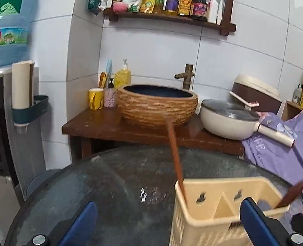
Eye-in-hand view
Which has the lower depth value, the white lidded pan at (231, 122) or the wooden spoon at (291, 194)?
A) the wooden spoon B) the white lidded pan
A) the wooden spoon
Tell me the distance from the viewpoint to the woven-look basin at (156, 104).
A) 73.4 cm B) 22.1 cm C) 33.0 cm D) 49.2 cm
A) 73.4 cm
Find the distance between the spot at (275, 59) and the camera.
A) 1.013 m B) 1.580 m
A) 1.013 m
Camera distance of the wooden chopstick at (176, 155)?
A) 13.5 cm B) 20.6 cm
B) 20.6 cm
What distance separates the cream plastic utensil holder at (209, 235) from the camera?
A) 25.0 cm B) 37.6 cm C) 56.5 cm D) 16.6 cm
D) 16.6 cm
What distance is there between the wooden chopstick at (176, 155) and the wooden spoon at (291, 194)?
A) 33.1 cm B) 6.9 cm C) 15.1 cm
C) 15.1 cm
